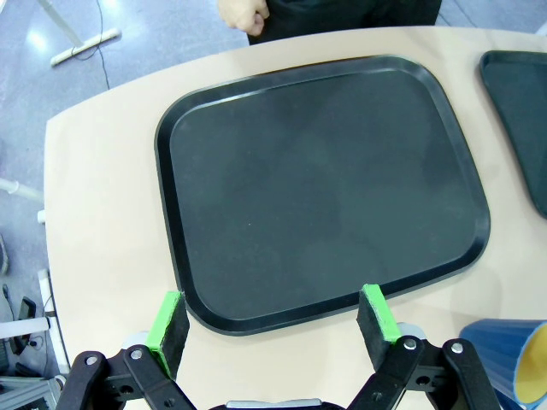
Question: the point at <354, 376> or the mug at <508, 360> nearer to camera
Answer: mug at <508, 360>

Question: The point at <381, 312> vs the point at <332, 259>: is the first one nearer the camera?
Answer: Yes.

Question: distance the point at <50, 351> and the mug at <508, 360>
Use millimeters.
Answer: 1778

Question: Could you estimate how much farther the point at <50, 351> is from the camera than the point at <342, 187> in millimeters?
Answer: 863

Question: Looking at this photo, what's the depth of the point at <339, 370> in millimeters?
Answer: 282

Question: 400 millimeters: is the point at <400, 295> farther than that from the camera?
Answer: No.

